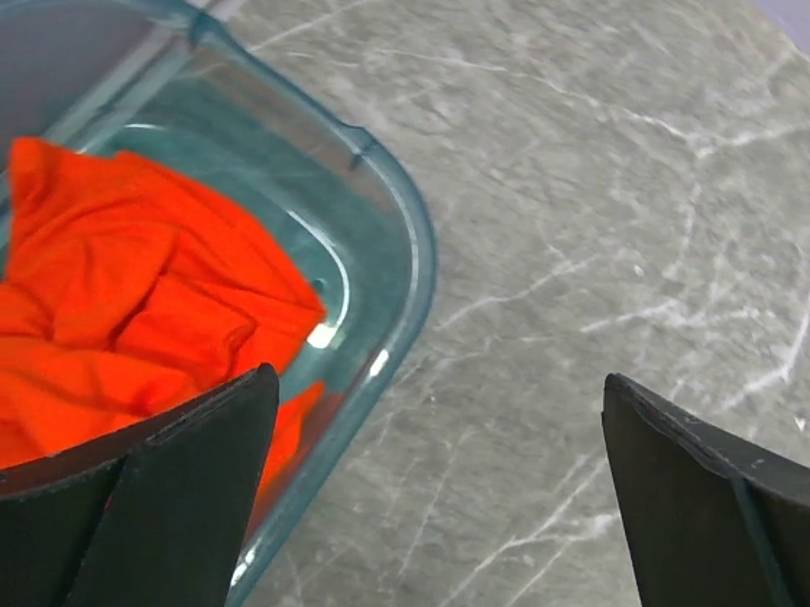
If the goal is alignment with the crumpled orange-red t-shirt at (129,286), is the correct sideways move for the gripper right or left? Left.
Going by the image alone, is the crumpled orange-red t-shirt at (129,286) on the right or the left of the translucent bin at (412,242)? Left.
